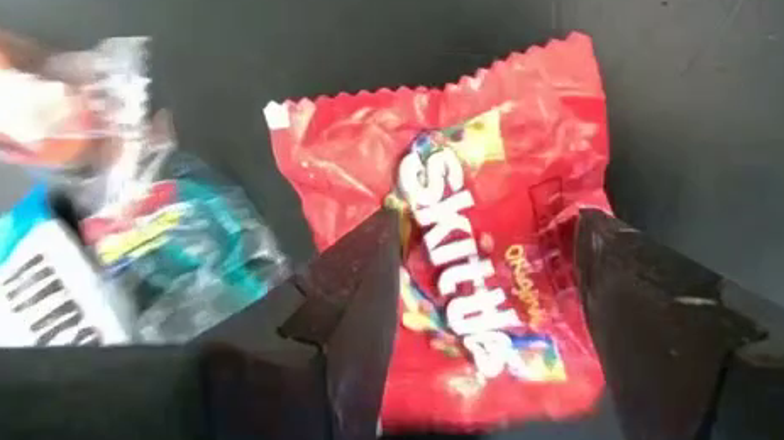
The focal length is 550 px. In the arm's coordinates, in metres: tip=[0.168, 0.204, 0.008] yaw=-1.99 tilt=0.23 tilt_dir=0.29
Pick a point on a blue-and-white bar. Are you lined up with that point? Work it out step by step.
Blue-and-white bar: at (31, 286)
Where the gripper would land: (495, 235)
Error right in the picture ≈ -0.094 m
Error up in the picture ≈ -0.012 m
Picture right, in the arm's axes = (cos(yaw), sin(yaw)) = (cos(-1.99), sin(-1.99)) = (-0.407, -0.913)
Picture up, in the arm's axes = (-sin(yaw), cos(yaw)) = (0.913, -0.407)
Move = error right × picture right + error up × picture up = -0.094 × (-0.407, -0.913) + (-0.012) × (0.913, -0.407) = (0.027, 0.091) m
Target = tip + move = (0.168, 0.204) + (0.027, 0.091) = (0.195, 0.295) m
Distance to move = √(0.027² + 0.091²) = 0.095 m
Lined up (within 0.02 m)? 0.095 ≥ 0.02, so no
